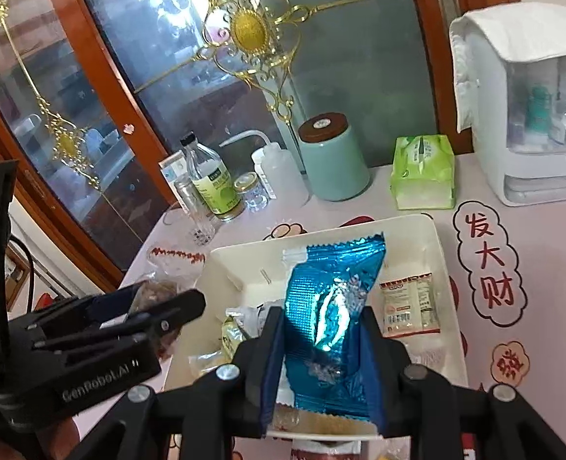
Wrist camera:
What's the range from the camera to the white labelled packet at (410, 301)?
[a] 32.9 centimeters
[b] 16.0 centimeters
[a]
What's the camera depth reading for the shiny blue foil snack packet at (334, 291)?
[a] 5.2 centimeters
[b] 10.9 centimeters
[b]
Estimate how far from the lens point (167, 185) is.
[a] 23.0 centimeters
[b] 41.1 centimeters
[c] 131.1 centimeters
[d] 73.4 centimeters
[d]
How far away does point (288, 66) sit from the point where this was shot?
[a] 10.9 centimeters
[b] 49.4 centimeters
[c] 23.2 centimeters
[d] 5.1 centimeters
[b]
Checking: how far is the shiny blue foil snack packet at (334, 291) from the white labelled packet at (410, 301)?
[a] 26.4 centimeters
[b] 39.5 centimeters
[a]
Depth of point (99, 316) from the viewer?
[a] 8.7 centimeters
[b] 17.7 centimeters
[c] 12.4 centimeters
[b]
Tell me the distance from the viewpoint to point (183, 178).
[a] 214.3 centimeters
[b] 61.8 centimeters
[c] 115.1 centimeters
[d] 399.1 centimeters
[b]
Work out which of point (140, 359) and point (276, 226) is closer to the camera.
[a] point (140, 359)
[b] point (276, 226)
[a]
